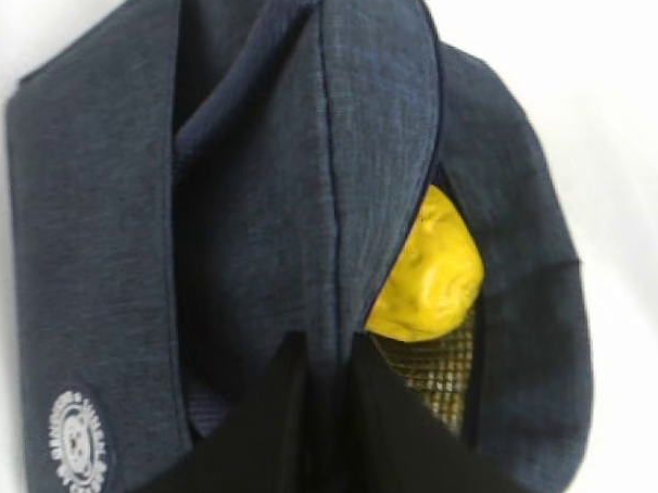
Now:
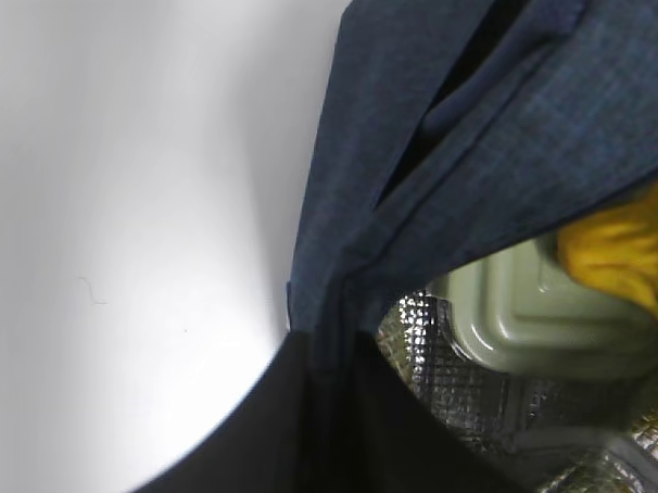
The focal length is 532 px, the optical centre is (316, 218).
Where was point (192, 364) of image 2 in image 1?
out of view
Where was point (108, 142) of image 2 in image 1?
out of view
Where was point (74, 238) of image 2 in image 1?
out of view
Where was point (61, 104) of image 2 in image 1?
out of view
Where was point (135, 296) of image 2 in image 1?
out of view
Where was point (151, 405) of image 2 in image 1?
out of view
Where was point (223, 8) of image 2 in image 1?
out of view
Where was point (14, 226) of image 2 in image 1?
out of view
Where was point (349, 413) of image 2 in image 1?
on the gripper
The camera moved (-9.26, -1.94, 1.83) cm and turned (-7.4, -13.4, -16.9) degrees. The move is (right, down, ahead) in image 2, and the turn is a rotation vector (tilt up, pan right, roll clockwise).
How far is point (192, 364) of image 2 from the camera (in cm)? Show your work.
Match in image 1: out of view, so can't triangulate
Depth ≈ 24.9 cm
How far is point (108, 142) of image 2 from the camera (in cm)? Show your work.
Match in image 1: out of view, so can't triangulate
Depth ≈ 23.9 cm
